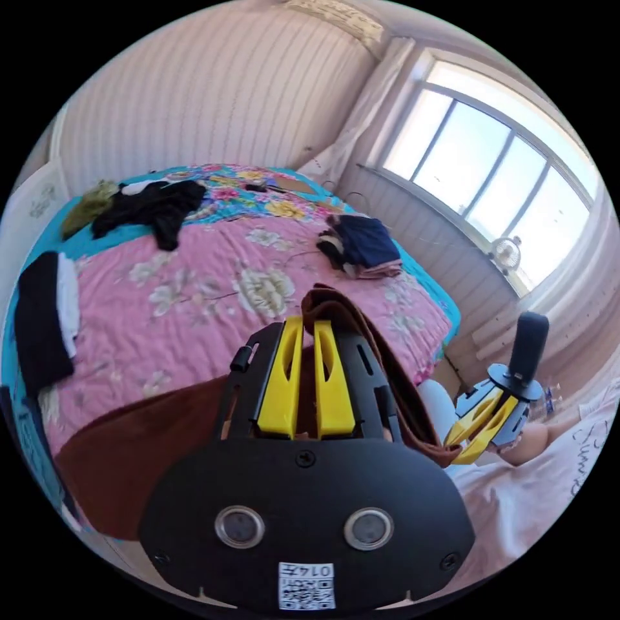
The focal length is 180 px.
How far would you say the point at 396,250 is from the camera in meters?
0.73

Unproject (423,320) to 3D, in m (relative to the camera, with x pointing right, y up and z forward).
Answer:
(0.472, -0.011, 0.684)

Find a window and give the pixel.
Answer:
[491, 174]

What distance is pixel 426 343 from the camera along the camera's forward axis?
605mm

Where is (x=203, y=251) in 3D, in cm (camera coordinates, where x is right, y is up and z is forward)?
(-34.5, 20.8, 49.3)

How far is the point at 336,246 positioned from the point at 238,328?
0.49 m

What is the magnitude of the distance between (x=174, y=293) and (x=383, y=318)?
642 millimetres

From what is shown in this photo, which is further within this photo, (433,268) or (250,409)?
(433,268)

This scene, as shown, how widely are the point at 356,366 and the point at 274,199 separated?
43.46 inches

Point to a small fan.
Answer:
[507,253]

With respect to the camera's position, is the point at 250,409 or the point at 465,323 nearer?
the point at 250,409

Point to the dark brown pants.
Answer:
(129, 445)

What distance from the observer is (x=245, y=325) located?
16.56 inches

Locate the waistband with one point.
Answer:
(381,361)

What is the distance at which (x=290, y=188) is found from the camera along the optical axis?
1110mm

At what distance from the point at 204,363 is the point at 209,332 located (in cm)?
7.8

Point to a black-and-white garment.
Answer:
(45,323)

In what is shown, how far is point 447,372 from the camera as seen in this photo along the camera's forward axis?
148.3cm

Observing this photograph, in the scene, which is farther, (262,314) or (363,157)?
(363,157)

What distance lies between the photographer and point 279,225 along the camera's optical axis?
0.73 meters

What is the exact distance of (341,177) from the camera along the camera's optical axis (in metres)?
1.73

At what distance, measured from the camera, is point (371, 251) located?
2.157 feet

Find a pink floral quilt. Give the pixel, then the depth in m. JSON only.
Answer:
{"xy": [194, 303], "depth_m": 0.396}
